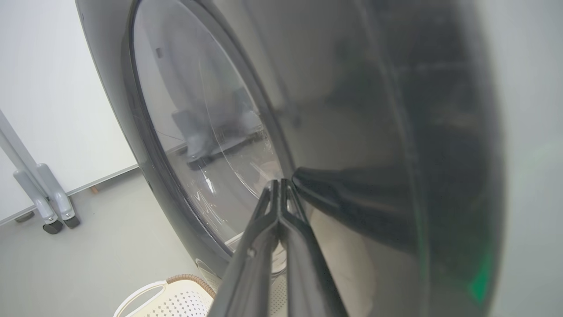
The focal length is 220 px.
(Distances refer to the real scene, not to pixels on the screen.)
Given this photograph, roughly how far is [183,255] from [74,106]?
29.43 inches

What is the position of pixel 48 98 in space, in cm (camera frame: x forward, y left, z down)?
(77.4, 87.5, -22.4)

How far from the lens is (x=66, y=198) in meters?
0.91

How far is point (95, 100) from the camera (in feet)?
2.85

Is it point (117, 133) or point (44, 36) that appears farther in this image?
point (117, 133)

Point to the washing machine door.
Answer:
[185, 132]

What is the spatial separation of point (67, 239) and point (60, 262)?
4.25 inches

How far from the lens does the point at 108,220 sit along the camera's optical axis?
2.679 feet

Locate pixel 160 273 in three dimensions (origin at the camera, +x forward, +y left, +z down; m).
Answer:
(0.628, 0.353, 0.342)

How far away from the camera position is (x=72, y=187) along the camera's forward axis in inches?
37.30

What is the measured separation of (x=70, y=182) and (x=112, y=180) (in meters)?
0.16

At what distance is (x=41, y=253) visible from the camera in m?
0.68

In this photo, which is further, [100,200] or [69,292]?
[100,200]

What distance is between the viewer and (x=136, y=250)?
0.70 m

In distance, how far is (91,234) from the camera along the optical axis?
2.490 feet

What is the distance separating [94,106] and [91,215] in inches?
17.61

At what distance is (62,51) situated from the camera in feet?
2.46
